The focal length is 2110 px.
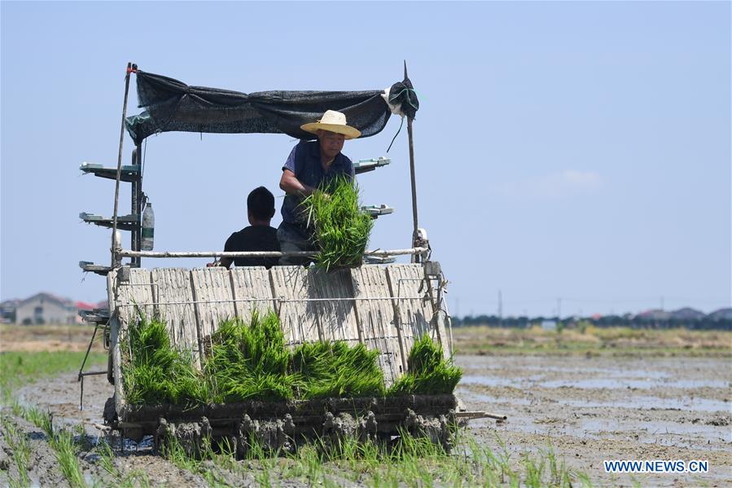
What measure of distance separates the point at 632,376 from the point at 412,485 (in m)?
34.8

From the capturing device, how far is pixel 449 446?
17.6 metres

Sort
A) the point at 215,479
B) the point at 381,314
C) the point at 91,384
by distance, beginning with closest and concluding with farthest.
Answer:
the point at 215,479
the point at 381,314
the point at 91,384

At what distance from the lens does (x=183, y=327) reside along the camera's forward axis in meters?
17.1

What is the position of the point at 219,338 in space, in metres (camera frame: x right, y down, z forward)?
(-1.19, 0.77, 17.11)

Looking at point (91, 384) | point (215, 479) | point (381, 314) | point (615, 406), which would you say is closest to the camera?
point (215, 479)

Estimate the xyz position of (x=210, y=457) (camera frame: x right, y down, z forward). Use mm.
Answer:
(-1251, 1716, 16969)

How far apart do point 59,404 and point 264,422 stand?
1584cm

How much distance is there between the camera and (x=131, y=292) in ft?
55.7

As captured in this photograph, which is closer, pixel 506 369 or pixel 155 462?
pixel 155 462

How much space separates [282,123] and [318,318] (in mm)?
2783

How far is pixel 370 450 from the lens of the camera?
1683 centimetres

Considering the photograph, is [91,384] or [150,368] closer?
[150,368]

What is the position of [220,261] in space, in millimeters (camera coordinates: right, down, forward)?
(-1336, 157, 19344)

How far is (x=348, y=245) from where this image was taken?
1798cm

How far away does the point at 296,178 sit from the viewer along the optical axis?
1894 centimetres

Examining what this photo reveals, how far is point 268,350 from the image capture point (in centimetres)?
1677

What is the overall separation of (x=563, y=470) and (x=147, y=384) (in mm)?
3418

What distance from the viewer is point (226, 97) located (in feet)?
64.0

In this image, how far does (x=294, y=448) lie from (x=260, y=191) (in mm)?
3880

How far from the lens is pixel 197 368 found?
663 inches

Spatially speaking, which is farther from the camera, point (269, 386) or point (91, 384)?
point (91, 384)

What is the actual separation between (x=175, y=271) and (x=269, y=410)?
150 cm
